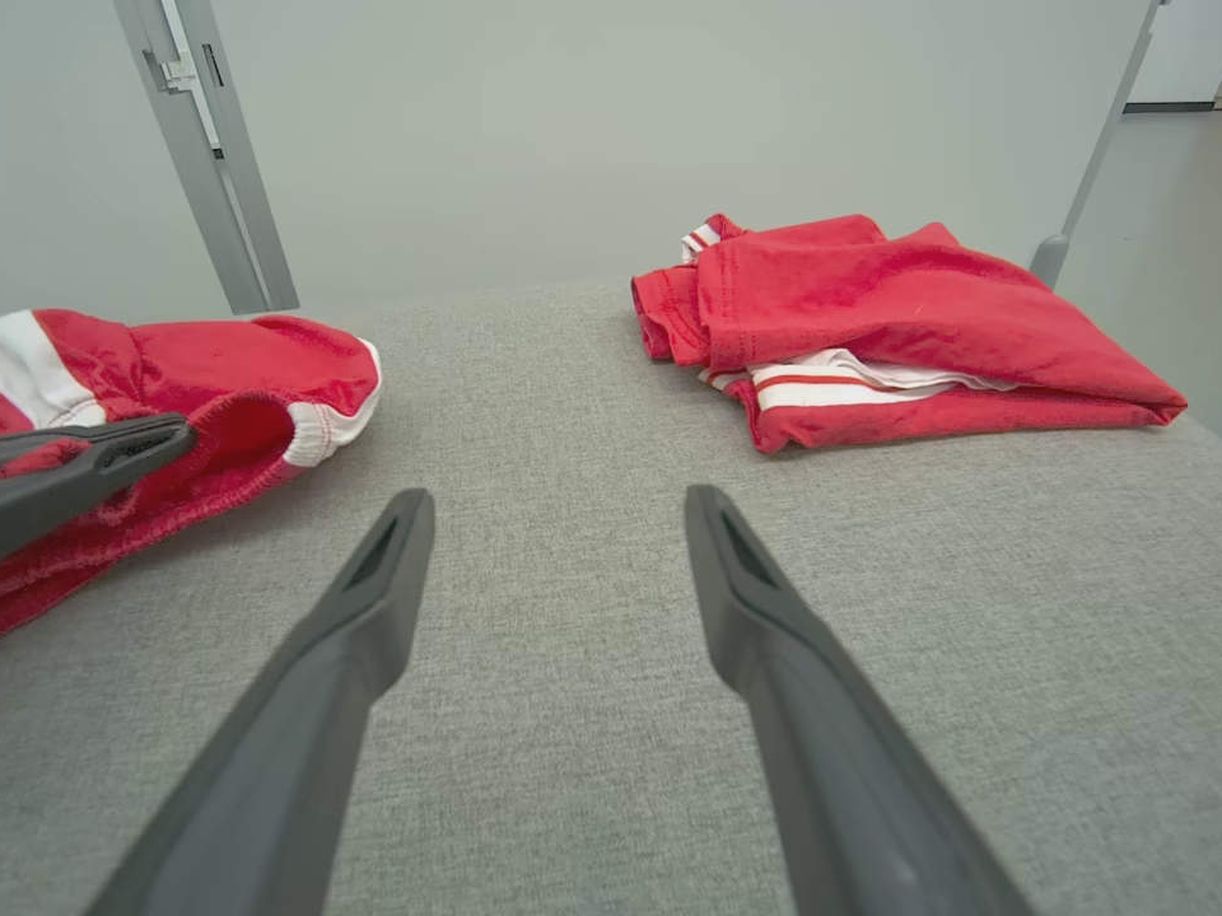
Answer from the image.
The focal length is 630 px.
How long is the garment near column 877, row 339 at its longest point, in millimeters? 208 mm
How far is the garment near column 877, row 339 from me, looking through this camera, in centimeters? 26.0 cm
